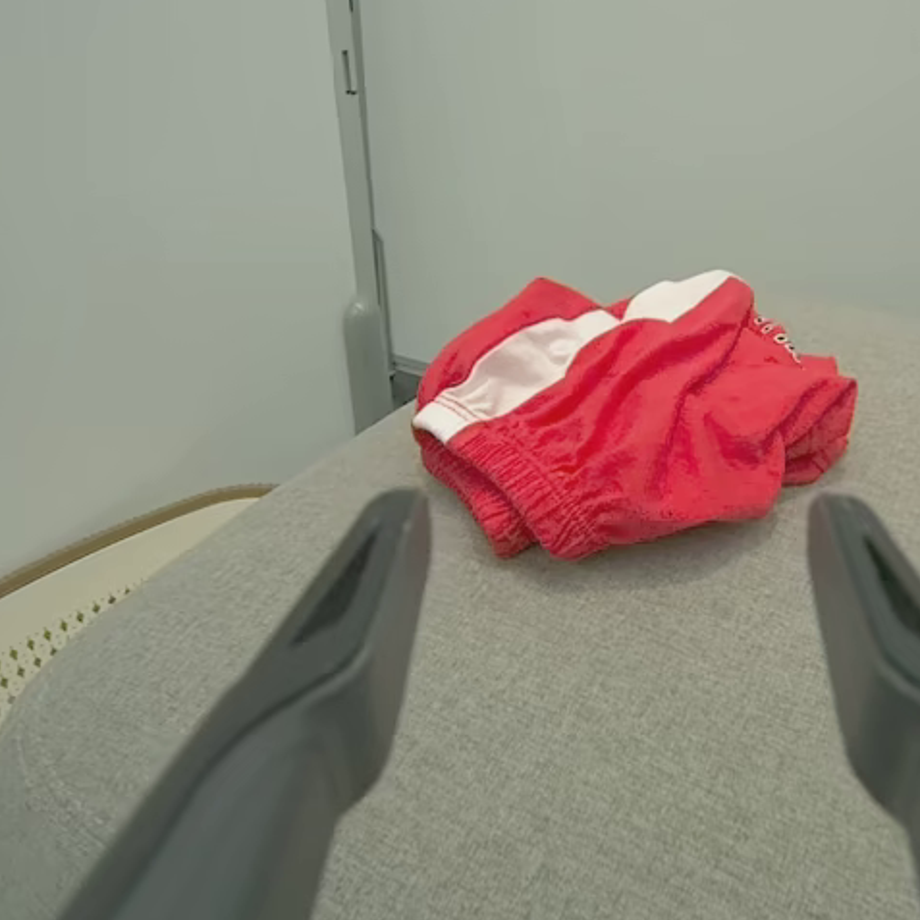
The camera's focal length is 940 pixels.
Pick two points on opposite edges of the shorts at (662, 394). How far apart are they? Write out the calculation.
Actual size ≈ 18.1 cm
Endpoints: (420, 451), (830, 356)
Apparent size = √((830 − 420)² + (451 − 356)²) = 421 px
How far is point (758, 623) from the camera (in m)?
0.320
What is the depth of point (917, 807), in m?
0.081
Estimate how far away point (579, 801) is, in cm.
26.9
